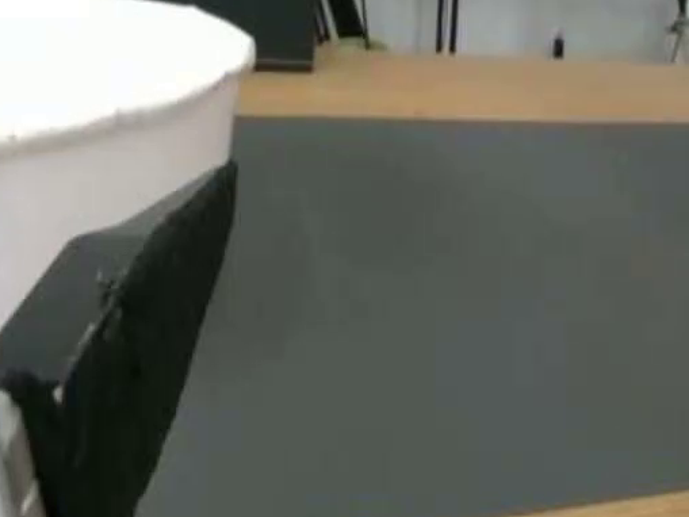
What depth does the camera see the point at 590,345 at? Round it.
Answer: Around 32 centimeters.
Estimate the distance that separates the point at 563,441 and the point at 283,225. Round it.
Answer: Around 21 centimeters.
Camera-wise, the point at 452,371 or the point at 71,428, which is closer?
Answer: Pretty sure it's the point at 71,428.
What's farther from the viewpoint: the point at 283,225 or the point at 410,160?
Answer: The point at 410,160, it's more distant.
